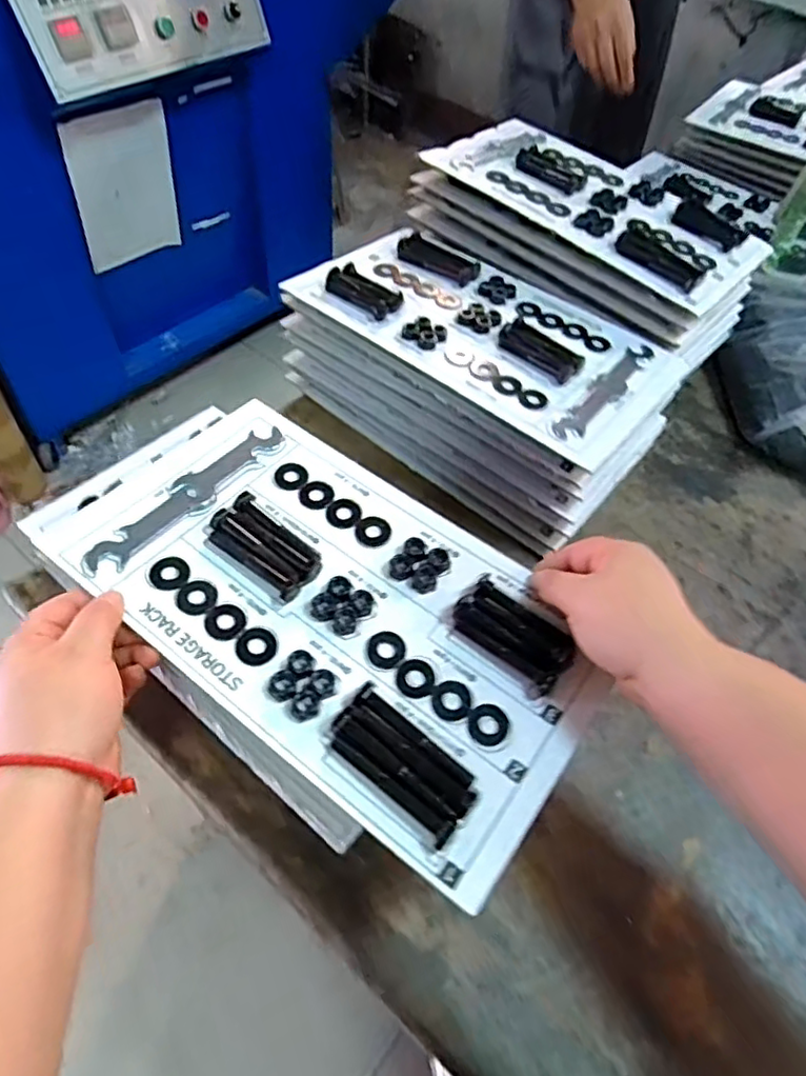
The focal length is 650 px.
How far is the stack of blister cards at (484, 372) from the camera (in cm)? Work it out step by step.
Opposite edges: (281, 282), (607, 497)
True size ≈ 38.2 cm
Apparent size = √((607 - 281)² + (497 - 282)²) = 391 px
Depth = focal length · true size / apparent size = 650 · 38.2 / 391 = 63.5 cm
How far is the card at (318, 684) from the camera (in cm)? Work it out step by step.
Opposite edges: (18, 522), (524, 838)
True size ≈ 37.9 cm
Apparent size = √((524 - 18)² + (838 - 522)²) = 597 px
Depth = focal length · true size / apparent size = 650 · 37.9 / 597 = 41.3 cm
